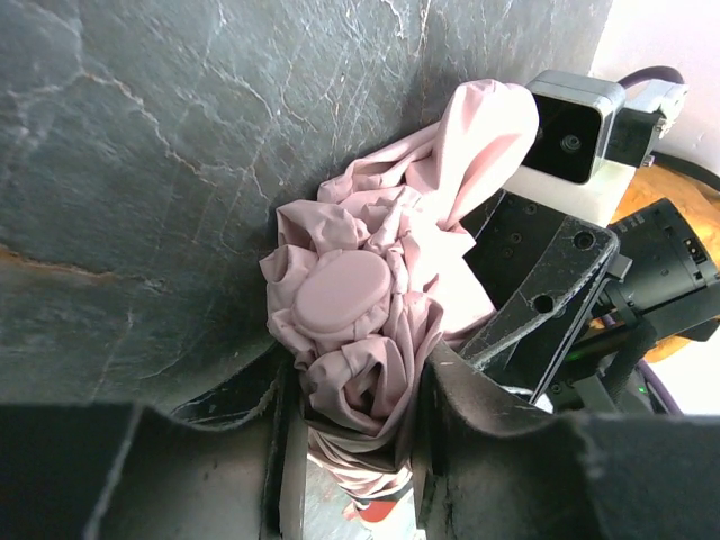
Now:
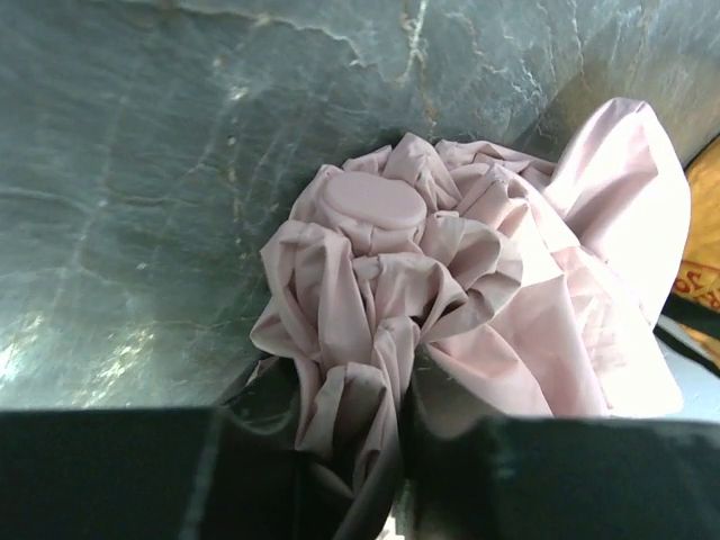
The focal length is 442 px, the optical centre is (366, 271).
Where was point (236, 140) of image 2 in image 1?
[344, 78]
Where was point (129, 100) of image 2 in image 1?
[309, 29]
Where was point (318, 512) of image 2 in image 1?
moved
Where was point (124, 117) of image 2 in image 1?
[304, 41]
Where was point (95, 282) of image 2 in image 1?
[256, 192]
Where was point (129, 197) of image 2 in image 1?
[291, 111]
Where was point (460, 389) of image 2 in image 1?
on the gripper
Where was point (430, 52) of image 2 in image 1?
[428, 37]
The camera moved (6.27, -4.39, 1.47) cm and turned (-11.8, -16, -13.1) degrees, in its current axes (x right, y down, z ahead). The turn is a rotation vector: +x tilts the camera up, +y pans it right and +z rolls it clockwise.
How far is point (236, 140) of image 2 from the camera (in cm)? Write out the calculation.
In image 1: (344, 78)
Lens distortion: small
Without the rotation = (344, 78) rotated by (11.8, 16, 13.1) degrees = (539, -39)
Shift in x = 539 - 236 = 303 px
Pixels from centre = 539 - 366 = 173 px
Depth = (focal length · move right - pixels from centre · move ahead) / shift = (442 · 6.27 - 173 · 1.47) / 303 = (2771.34 - 254.31) / 303 = 2517.03 / 303 = 8.3 cm
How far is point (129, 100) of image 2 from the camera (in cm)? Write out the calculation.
In image 1: (309, 29)
Lens distortion: small
Without the rotation = (309, 29) rotated by (11.8, 16, 13.1) degrees = (512, -107)
Shift in x = 512 - 129 = 383 px
Pixels from centre = 512 - 366 = 146 px
Depth = (focal length · move right - pixels from centre · move ahead) / shift = (442 · 6.27 - 146 · 1.47) / 383 = (2771.34 - 214.62) / 383 = 2556.72 / 383 = 6.7 cm
